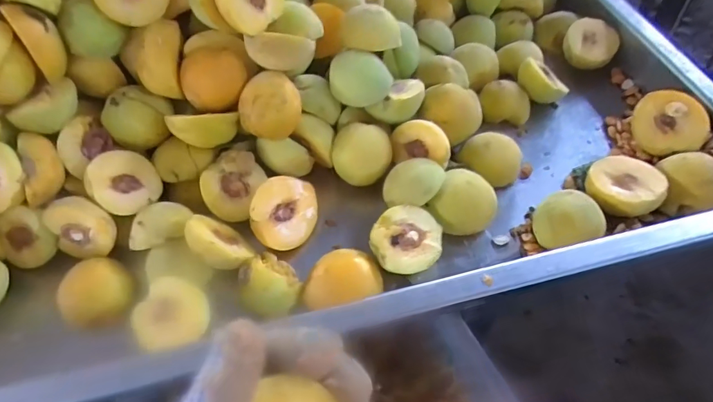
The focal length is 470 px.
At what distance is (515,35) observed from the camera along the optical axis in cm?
57.4

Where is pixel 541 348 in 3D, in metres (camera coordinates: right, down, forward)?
(0.276, 0.219, 0.703)

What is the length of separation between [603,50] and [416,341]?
0.388 meters

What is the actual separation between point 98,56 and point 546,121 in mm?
449

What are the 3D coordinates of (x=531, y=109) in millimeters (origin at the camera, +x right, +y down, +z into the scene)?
(189, -99, 510)

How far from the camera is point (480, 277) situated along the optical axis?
341 millimetres

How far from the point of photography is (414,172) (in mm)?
416

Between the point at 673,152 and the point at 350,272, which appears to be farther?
the point at 673,152

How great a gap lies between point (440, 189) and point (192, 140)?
225 mm

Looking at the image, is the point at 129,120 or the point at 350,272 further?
the point at 129,120

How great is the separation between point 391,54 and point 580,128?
8.51 inches

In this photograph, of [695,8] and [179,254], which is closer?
[179,254]

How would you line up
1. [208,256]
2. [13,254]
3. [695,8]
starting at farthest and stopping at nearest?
1. [695,8]
2. [13,254]
3. [208,256]

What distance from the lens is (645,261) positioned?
80.5 centimetres

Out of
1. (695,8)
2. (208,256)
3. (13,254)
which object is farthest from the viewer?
(695,8)

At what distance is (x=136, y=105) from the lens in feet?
1.391

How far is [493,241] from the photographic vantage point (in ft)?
1.377

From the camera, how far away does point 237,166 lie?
43.5 centimetres

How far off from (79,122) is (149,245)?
0.134m

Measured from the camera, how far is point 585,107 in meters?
0.513

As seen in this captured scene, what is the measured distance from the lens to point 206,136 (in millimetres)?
422

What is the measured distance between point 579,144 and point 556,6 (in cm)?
24.3

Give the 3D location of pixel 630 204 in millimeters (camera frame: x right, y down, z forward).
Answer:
(229, 3, 393)
